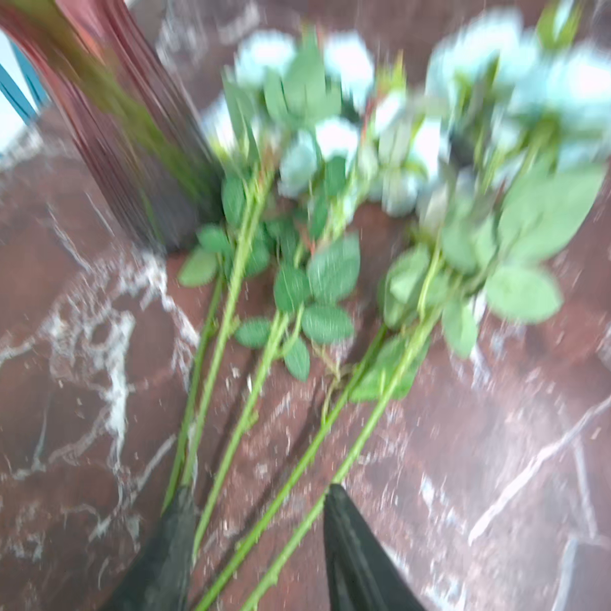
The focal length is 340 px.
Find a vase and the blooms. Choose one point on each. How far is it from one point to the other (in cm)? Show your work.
Vase: pixel (130, 133), depth ≈ 21.8 cm
Blooms: pixel (580, 101), depth ≈ 20.7 cm
Difference across the image ≈ 27.7 cm
Depth difference = 21.8 - 20.7 = 1.1 cm
Distance = sqrt(difference across the image^2 + depth difference^2) = sqrt(27.7^2 + 1.1^2) = 27.7 cm
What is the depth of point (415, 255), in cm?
22.4
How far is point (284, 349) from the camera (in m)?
0.26
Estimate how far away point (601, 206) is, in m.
0.28
